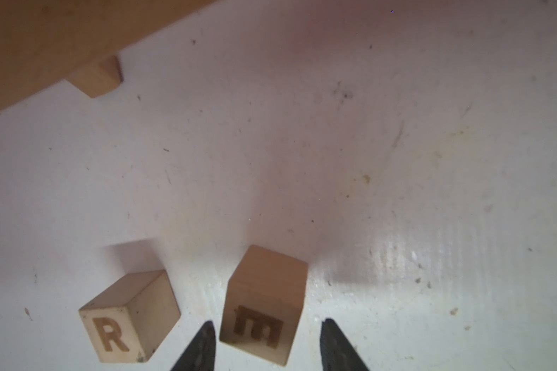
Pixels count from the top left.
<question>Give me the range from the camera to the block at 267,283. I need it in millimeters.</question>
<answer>approximately 99mm</answer>
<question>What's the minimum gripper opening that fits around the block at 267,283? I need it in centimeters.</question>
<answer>approximately 3.1cm</answer>
